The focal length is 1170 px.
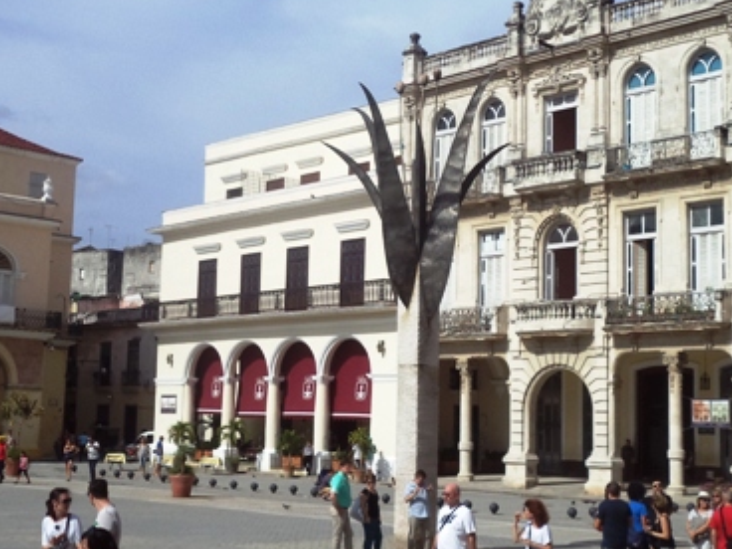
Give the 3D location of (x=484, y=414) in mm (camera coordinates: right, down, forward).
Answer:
(4326, 5123, 42588)

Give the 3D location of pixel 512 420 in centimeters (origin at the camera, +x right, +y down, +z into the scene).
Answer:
(466, 465, 3708)

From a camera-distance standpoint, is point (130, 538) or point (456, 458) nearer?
point (130, 538)

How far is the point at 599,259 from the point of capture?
115 feet

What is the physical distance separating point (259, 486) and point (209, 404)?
11651 millimetres

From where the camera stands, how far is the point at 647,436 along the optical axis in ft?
121

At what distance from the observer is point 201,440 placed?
151ft

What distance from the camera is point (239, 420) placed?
4519 centimetres

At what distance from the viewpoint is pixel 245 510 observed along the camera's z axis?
89.9 feet

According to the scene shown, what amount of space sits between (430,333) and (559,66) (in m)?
19.7

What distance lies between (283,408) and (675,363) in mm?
17272

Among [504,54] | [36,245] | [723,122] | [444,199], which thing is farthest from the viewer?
[36,245]

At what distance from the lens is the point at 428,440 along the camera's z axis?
1897 centimetres

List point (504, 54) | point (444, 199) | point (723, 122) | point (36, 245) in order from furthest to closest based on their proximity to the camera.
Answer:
point (36, 245)
point (504, 54)
point (723, 122)
point (444, 199)

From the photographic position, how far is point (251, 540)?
20.7 meters

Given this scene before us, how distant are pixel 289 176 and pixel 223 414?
10141 mm

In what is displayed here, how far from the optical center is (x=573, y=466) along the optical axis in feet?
125

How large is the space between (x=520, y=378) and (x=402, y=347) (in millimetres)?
17754

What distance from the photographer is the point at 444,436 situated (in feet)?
140

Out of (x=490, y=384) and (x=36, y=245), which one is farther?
(x=36, y=245)

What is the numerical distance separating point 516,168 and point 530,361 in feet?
20.2

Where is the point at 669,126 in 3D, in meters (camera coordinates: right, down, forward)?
(8.82, -4.31, 33.80)

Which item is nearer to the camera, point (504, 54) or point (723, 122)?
point (723, 122)
